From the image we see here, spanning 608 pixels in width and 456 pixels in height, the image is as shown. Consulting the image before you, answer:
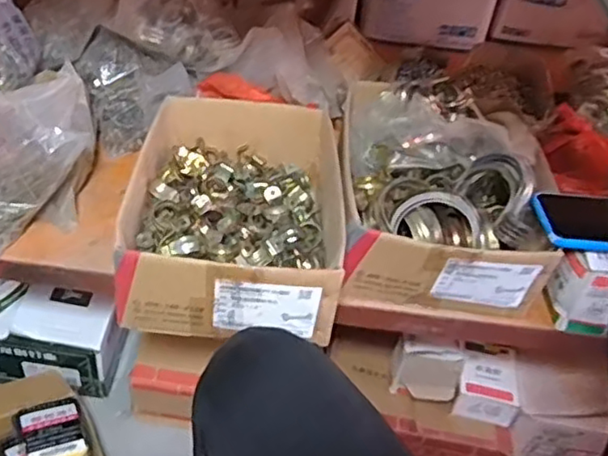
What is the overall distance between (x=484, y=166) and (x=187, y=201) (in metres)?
0.305

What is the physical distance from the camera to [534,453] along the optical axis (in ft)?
2.765

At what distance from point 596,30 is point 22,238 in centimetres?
94.8

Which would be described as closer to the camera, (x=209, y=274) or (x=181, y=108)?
(x=209, y=274)

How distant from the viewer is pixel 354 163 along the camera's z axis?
74.5 cm

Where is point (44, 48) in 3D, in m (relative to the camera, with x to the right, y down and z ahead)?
(-0.322, -0.223, 0.765)

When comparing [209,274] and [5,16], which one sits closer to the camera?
[209,274]

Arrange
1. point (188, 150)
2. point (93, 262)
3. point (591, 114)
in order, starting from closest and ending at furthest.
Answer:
point (93, 262), point (188, 150), point (591, 114)

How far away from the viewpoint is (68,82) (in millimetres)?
669

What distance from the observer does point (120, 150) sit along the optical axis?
2.648ft

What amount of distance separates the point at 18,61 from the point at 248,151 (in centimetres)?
28.8

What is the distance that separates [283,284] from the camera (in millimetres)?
533

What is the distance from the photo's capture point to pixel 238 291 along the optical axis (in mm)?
543

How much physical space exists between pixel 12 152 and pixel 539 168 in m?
0.551

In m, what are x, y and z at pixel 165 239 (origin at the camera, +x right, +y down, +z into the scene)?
(-0.138, 0.011, 0.622)

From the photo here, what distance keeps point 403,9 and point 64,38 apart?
1.832ft

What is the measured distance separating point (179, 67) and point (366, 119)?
0.228 m

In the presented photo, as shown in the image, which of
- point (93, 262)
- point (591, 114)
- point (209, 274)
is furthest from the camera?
point (591, 114)

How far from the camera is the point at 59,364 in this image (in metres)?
0.833

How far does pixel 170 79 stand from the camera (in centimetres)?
74.7

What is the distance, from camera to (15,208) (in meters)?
0.639

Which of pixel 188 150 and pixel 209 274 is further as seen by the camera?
pixel 188 150

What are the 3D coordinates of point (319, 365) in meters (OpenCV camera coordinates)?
(0.010, 0.102, 0.475)
